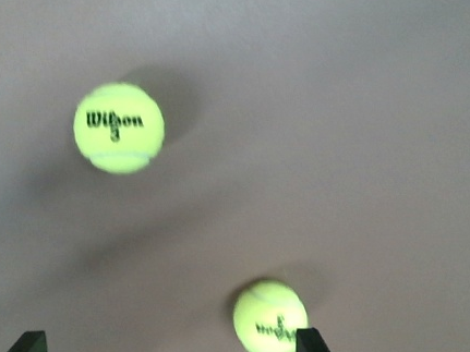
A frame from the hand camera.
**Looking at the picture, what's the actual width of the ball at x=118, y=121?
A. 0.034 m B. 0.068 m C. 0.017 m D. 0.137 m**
B

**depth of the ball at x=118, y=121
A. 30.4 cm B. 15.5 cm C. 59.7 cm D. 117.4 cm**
A

